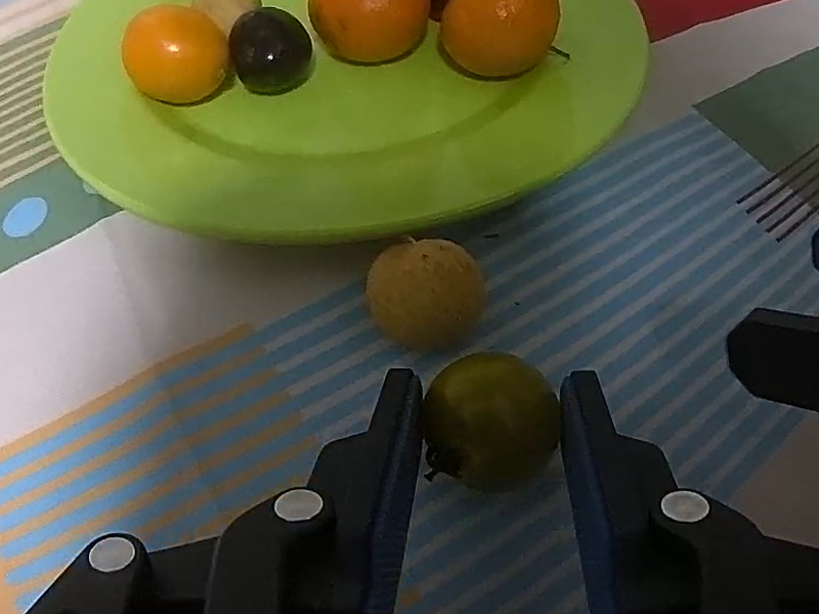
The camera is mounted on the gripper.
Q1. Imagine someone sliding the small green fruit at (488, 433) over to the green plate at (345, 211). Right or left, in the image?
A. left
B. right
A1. A

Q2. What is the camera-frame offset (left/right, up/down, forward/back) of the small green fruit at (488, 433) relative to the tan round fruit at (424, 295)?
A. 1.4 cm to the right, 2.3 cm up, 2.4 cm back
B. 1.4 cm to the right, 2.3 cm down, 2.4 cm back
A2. B

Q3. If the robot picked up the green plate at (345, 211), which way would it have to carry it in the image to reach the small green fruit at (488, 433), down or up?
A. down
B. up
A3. A

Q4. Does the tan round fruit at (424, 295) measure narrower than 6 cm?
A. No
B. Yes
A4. B

